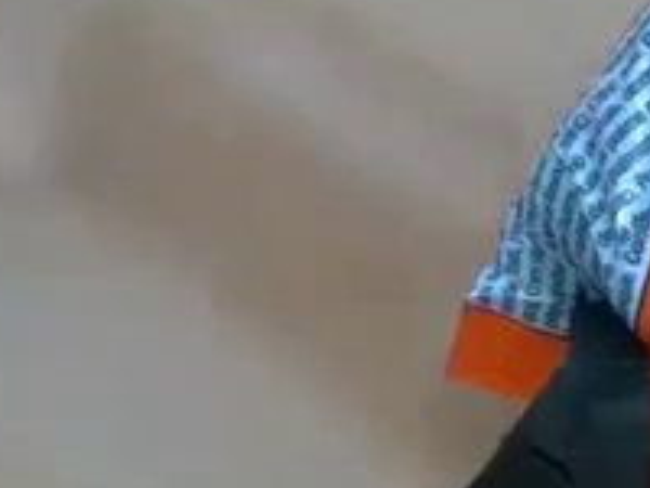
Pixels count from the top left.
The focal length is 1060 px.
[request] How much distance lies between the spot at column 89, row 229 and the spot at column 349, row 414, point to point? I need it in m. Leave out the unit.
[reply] 0.052
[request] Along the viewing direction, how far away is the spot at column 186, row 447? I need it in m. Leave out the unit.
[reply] 0.179
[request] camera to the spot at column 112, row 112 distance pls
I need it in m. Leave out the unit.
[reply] 0.172
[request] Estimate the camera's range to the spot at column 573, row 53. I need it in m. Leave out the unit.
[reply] 0.128
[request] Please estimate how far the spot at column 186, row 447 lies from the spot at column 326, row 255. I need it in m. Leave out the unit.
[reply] 0.043
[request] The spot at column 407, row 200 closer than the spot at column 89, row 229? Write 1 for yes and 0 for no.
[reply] 1
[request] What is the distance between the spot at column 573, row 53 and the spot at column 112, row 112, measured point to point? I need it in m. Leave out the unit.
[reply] 0.075
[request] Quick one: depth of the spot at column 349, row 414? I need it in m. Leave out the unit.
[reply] 0.160
